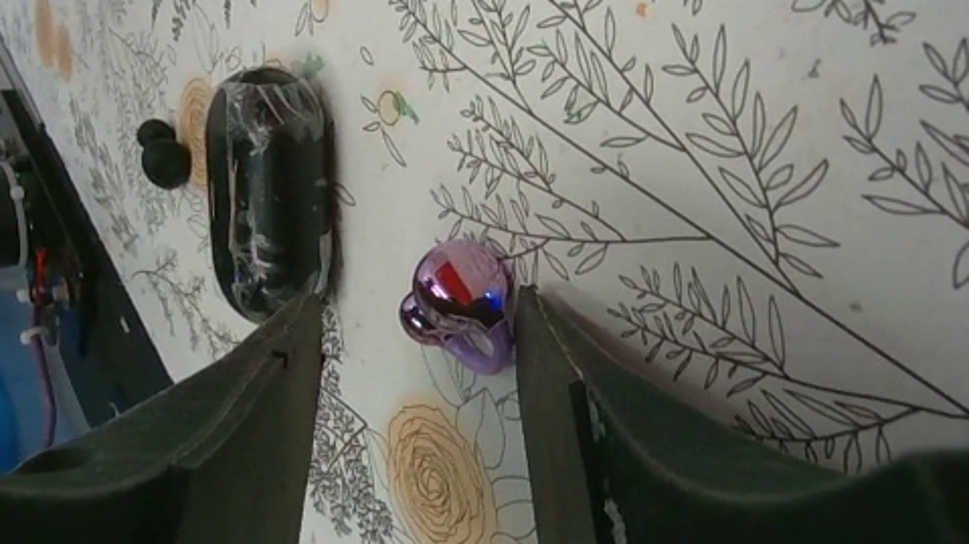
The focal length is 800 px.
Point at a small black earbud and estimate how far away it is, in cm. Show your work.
Position in the image: (168, 160)
Opposite edges: (158, 120), (172, 189)
Span in pixels = sqrt((172 - 158)^2 + (189 - 120)^2) = 70 px
Physical span: about 2.6 cm
Distance from the camera = focal length * physical span / span in pixels = 800 * 2.6 / 70 = 29.7 cm
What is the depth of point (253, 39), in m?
0.23
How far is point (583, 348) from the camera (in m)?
0.11
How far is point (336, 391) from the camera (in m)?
0.22
